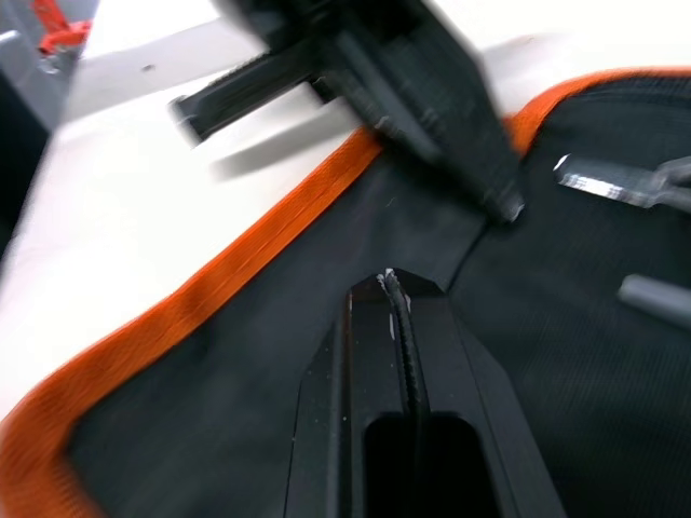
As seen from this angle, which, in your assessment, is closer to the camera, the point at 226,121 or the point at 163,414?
the point at 163,414

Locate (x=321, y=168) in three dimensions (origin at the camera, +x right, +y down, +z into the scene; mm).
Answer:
(-7, -26, 127)

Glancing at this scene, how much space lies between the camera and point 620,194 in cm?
11.0

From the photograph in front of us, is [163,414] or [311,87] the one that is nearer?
[163,414]

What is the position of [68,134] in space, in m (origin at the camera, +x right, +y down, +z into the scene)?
(-0.122, -0.053, 0.184)

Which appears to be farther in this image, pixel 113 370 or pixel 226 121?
pixel 226 121

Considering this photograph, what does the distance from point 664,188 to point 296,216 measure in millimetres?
98

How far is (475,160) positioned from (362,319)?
57 millimetres

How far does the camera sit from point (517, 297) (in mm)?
100

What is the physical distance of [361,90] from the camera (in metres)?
0.117

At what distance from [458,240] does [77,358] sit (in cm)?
9.7

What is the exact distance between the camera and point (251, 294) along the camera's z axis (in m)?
0.111

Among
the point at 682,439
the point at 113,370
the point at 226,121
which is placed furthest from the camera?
the point at 226,121

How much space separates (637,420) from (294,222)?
3.59 inches

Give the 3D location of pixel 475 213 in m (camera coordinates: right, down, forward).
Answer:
(0.036, -0.012, 0.115)

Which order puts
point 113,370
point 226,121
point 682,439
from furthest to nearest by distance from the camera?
1. point 226,121
2. point 113,370
3. point 682,439

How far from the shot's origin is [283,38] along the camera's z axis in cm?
12.0

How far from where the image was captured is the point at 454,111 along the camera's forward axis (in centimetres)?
10.7

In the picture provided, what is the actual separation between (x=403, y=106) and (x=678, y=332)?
3.20 inches

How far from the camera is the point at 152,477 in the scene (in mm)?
87

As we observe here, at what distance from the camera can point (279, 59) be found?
12.8cm

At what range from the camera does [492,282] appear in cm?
10.4

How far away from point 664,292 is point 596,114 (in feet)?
0.202
